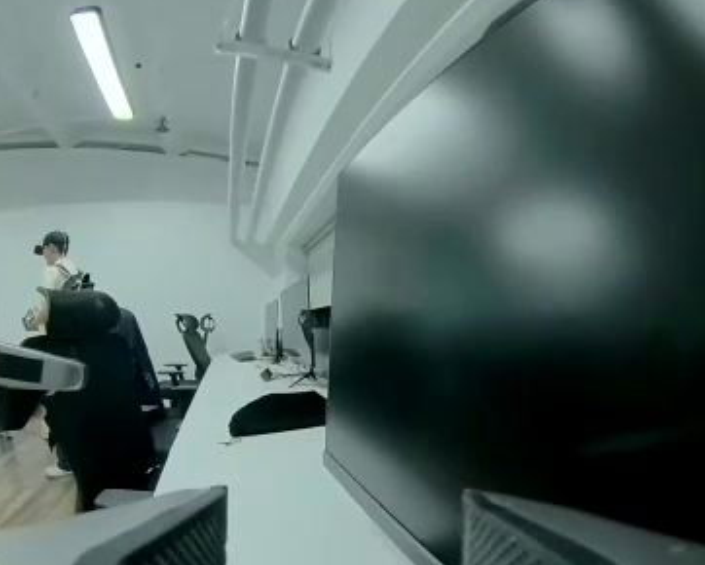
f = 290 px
Q: Which sits in front relative to the camera, the point at 195,145 or the point at 437,488?
A: The point at 437,488.
Q: What's the z-distance of the point at 207,106 from the camera in feet?
A: 9.4 feet.
Q: how far away is the point at 193,527 from the camera in this shot
(Unit: feet)
A: 0.2 feet.
